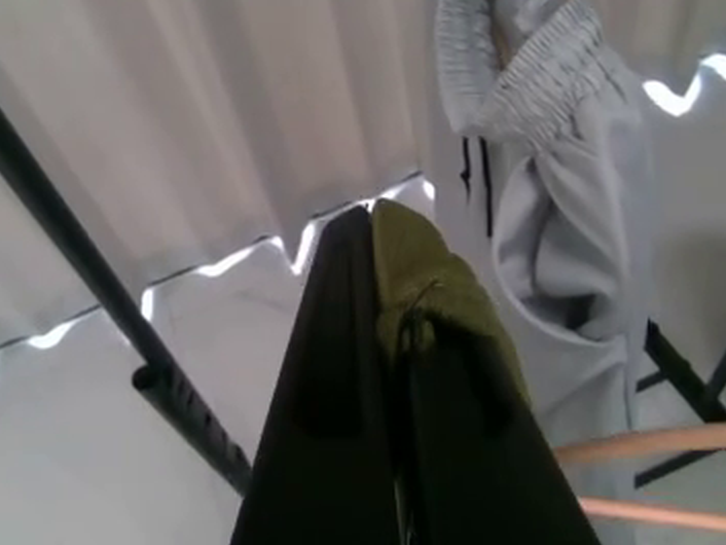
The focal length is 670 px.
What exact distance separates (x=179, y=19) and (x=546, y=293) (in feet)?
3.057

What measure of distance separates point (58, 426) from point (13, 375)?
0.665 ft

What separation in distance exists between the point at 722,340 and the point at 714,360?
51mm

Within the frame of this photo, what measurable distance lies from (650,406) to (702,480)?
5.55 inches

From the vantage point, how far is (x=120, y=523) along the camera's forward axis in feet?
4.106

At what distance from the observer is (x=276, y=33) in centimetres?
118.3

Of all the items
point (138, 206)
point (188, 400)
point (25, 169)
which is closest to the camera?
point (25, 169)

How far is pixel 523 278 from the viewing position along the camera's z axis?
38.8 centimetres

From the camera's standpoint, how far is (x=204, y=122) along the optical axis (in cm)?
127.3

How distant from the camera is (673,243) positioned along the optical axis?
143.9 centimetres

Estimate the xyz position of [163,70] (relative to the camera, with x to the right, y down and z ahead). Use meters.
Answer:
(-0.358, -0.361, 1.158)

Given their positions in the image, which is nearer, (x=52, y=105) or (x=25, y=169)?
(x=25, y=169)

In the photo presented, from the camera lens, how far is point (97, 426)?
1380 millimetres

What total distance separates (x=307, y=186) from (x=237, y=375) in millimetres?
447

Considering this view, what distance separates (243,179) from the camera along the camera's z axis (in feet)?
4.655

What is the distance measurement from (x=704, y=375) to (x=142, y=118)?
1135 mm

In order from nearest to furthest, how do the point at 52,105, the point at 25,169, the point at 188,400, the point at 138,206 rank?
the point at 25,169
the point at 188,400
the point at 52,105
the point at 138,206

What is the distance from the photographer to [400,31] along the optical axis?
1.295m

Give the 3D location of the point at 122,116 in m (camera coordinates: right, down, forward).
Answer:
(-0.446, -0.290, 1.194)

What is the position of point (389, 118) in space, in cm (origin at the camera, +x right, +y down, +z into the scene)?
(5.6, -33.6, 144.6)

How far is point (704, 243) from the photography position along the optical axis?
143.4 centimetres

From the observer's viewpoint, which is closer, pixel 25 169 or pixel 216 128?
pixel 25 169
